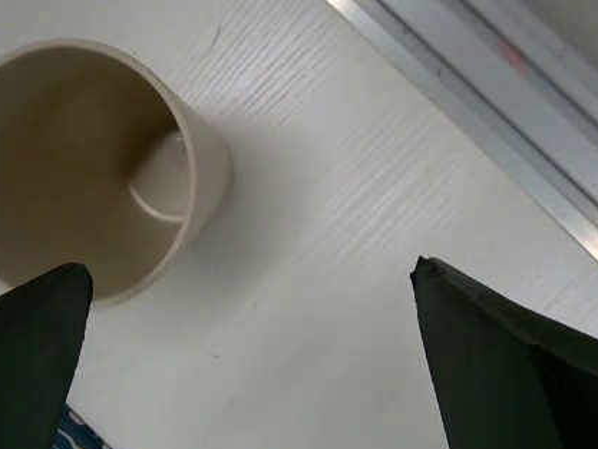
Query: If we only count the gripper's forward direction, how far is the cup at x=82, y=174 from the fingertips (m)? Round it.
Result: Something like 0.09 metres.
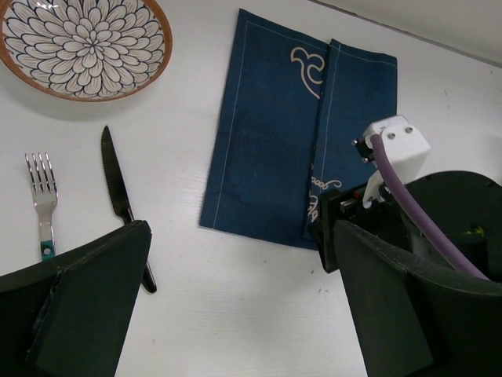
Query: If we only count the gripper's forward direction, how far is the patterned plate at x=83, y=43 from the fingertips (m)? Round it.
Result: Something like 0.33 metres.
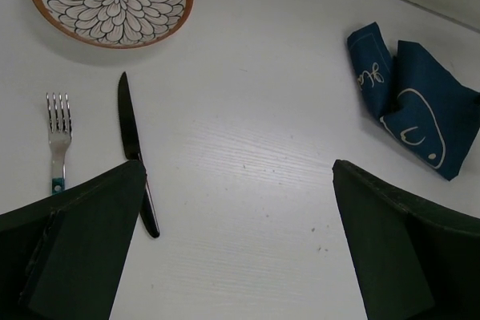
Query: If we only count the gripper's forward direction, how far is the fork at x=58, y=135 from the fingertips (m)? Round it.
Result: Something like 0.15 metres.
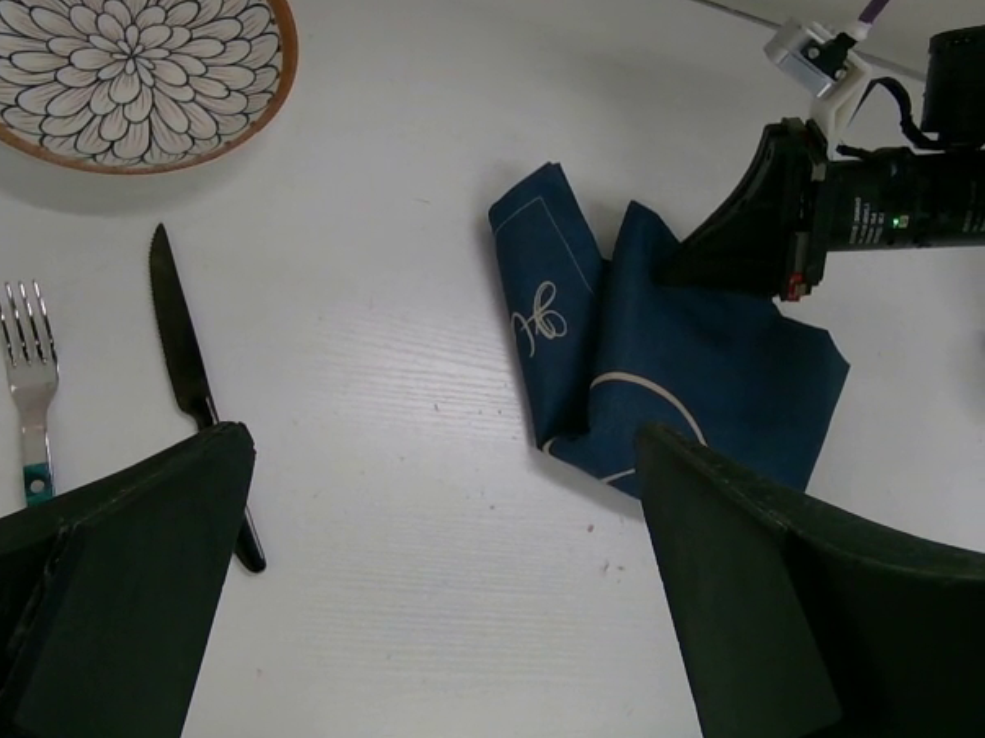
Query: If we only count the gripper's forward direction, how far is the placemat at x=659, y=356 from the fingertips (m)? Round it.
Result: Something like 0.20 metres.
